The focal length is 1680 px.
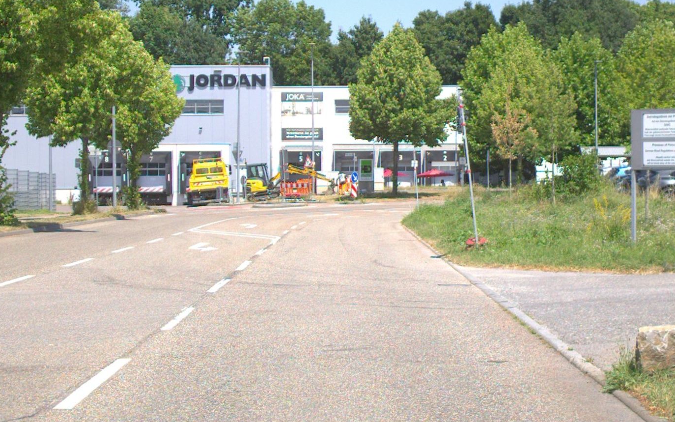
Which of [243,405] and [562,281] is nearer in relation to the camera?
[243,405]

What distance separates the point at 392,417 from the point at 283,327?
669cm

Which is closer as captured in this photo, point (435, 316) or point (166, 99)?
point (435, 316)

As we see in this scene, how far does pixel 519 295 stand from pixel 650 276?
13.3 ft

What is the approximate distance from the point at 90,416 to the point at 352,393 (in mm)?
2146

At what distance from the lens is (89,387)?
12.1 meters

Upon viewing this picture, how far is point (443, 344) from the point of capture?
15.9 meters

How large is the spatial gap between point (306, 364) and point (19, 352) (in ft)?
8.48

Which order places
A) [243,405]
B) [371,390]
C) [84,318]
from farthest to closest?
1. [84,318]
2. [371,390]
3. [243,405]

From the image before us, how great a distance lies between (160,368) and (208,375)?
51 cm

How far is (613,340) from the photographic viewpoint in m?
16.3

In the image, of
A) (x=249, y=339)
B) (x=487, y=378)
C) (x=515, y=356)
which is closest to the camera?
(x=487, y=378)

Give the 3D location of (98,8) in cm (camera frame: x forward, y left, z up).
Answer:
(4499, 642, 540)

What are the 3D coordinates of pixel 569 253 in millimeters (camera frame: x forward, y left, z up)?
(29670, -4079, -750)

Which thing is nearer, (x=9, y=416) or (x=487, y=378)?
(x=9, y=416)

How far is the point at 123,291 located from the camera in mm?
22695

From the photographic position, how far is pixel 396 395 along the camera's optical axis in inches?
468

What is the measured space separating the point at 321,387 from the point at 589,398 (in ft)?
6.33

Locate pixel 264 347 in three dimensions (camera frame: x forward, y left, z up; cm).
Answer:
(1535, 67, -123)

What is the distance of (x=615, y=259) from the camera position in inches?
1089

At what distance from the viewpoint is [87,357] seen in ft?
46.3

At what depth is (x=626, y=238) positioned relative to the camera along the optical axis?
30508mm

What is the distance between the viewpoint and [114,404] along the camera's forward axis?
11279 mm
